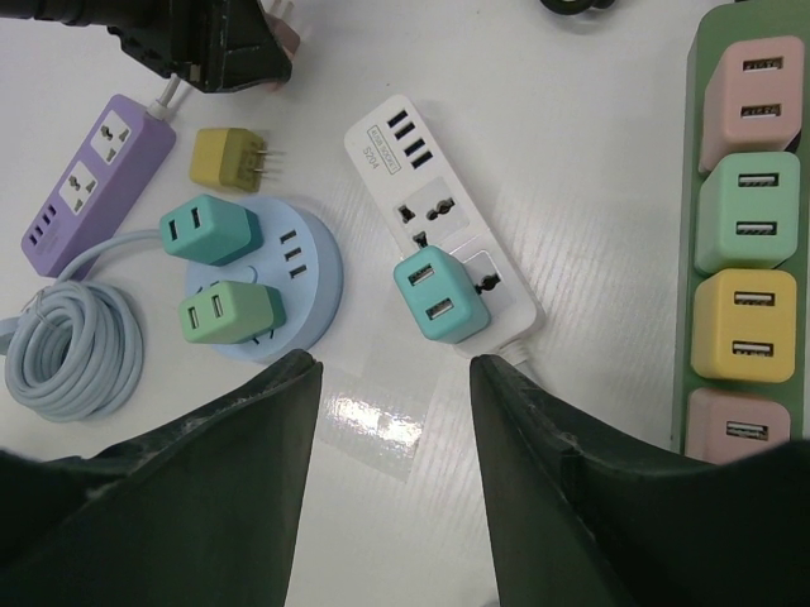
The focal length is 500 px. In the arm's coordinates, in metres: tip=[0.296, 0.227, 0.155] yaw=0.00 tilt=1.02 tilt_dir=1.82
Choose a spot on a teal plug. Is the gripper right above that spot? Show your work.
Teal plug: at (439, 294)
Spot straight below the gripper: (495, 357)
Gap right in the picture ≈ -0.008 m
Gap up in the picture ≈ 0.029 m
Picture right, in the arm's axes = (cos(yaw), sin(yaw)) = (cos(0.00), sin(0.00)) = (1.000, 0.000)
Picture up, in the arm's axes = (-sin(yaw), cos(yaw)) = (0.000, 1.000)
Move = gap right * picture right + gap up * picture up = -0.008 * (1.000, 0.000) + 0.029 * (0.000, 1.000) = (-0.008, 0.029) m
Goal = tip + move = (0.296, 0.227) + (-0.008, 0.029) = (0.288, 0.256) m
Length of the move = sqrt((-0.008)^2 + 0.029^2) = 0.030 m
Lined up (within 0.02 m)? 0.030 >= 0.02, so no
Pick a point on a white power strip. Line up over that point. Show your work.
White power strip: at (423, 201)
Spot straight below the gripper: (495, 357)
Gap right in the picture ≈ -0.032 m
Gap up in the picture ≈ 0.087 m
Picture right, in the arm's axes = (cos(yaw), sin(yaw)) = (cos(0.00), sin(0.00)) = (1.000, 0.000)
Picture up, in the arm's axes = (-sin(yaw), cos(yaw)) = (0.000, 1.000)
Move = gap right * picture right + gap up * picture up = -0.032 * (1.000, 0.000) + 0.087 * (0.000, 1.000) = (-0.032, 0.087) m
Goal = tip + move = (0.296, 0.227) + (-0.032, 0.087) = (0.264, 0.314) m
Length of the move = sqrt((-0.032)^2 + 0.087^2) = 0.093 m
Lined up already (within 0.02 m)? 0.093 >= 0.02, so no
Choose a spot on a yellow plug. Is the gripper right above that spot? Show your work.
Yellow plug: at (743, 328)
Spot straight below the gripper: (495, 357)
Gap right in the picture ≈ 0.106 m
Gap up in the picture ≈ 0.012 m
Picture right, in the arm's axes = (cos(yaw), sin(yaw)) = (cos(0.00), sin(0.00)) = (1.000, 0.000)
Picture up, in the arm's axes = (-sin(yaw), cos(yaw)) = (0.000, 1.000)
Move = gap right * picture right + gap up * picture up = 0.106 * (1.000, 0.000) + 0.012 * (0.000, 1.000) = (0.106, 0.012) m
Goal = tip + move = (0.296, 0.227) + (0.106, 0.012) = (0.402, 0.239) m
Length of the move = sqrt(0.106^2 + 0.012^2) = 0.107 m
Lined up (within 0.02 m)? 0.107 >= 0.02, so no
